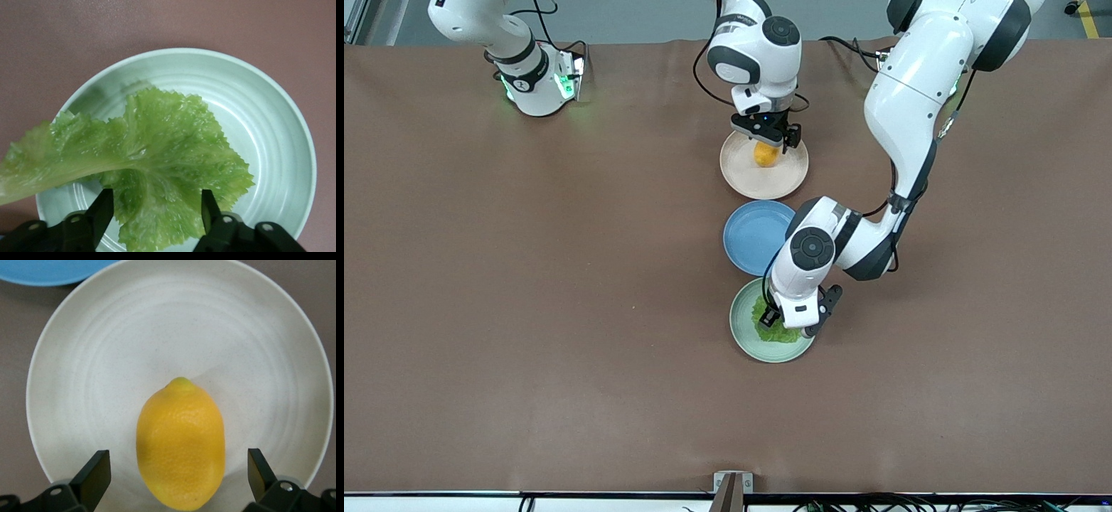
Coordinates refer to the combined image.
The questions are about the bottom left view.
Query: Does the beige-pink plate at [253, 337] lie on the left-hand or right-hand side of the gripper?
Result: right
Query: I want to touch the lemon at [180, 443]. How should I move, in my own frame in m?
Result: 0.002 m right, 0.016 m up, 0.019 m back
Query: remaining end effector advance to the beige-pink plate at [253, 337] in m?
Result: roughly 0.022 m
